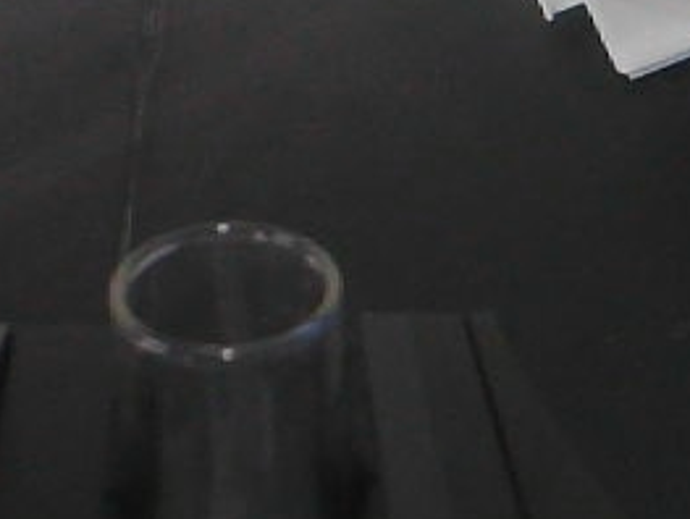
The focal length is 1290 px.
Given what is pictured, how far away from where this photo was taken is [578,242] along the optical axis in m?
0.328

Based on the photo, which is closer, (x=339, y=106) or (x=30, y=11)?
(x=339, y=106)

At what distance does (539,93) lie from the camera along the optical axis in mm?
376

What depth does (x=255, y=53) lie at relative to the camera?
1.529ft

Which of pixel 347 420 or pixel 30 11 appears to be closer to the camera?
pixel 347 420

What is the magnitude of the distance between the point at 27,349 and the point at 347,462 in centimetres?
2.8

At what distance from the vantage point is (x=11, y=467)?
95mm

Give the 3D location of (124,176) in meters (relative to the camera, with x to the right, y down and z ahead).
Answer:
(-0.077, -0.028, 0.447)

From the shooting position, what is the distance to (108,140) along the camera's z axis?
0.471 metres

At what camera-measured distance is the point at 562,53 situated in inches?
15.08

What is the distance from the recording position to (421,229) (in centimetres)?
35.8

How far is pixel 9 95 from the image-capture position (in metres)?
0.535

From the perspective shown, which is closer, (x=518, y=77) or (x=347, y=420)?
(x=347, y=420)

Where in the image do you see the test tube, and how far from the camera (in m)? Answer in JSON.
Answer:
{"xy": [229, 515], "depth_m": 0.096}

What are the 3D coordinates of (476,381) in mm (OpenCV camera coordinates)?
(10, 9, 104)

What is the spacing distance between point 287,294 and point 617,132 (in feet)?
0.852

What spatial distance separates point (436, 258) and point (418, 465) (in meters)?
0.254
